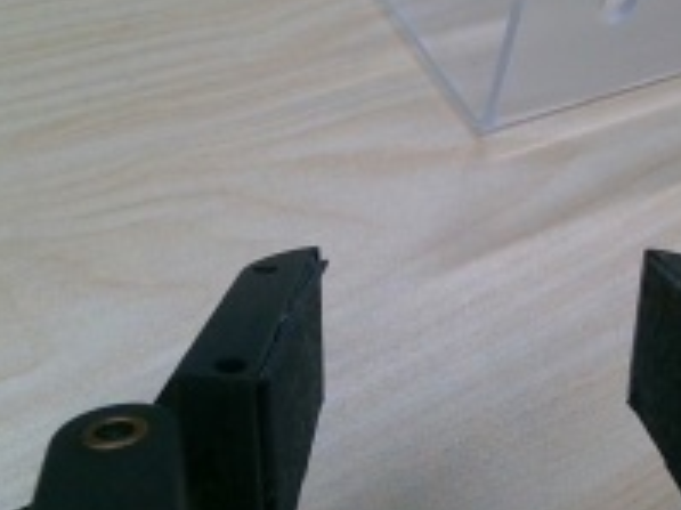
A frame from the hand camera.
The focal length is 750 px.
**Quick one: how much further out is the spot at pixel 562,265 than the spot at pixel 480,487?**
31 mm.

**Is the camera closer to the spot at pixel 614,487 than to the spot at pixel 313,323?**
Nope.

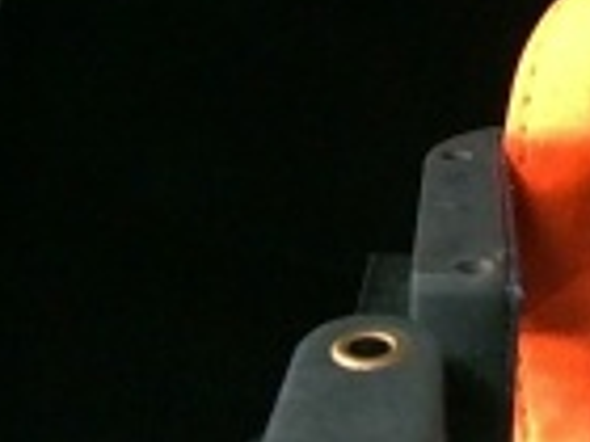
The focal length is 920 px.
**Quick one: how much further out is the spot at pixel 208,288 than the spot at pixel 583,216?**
1099 mm.

